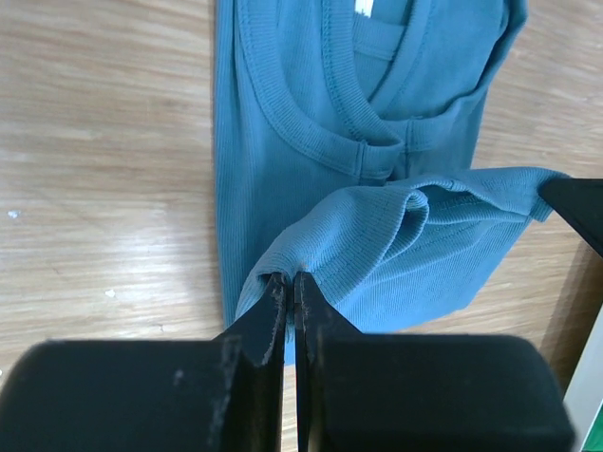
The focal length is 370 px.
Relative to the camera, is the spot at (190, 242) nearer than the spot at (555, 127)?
yep

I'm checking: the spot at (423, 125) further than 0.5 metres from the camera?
nope

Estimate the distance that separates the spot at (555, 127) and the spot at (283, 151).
Best guess: 0.25 metres.

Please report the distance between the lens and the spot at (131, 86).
It's 0.17 metres away.

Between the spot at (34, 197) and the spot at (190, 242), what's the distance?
I get 0.08 metres.

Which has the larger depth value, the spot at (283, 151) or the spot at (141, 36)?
Farther: the spot at (283, 151)

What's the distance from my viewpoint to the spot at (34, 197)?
It's about 0.17 metres away.

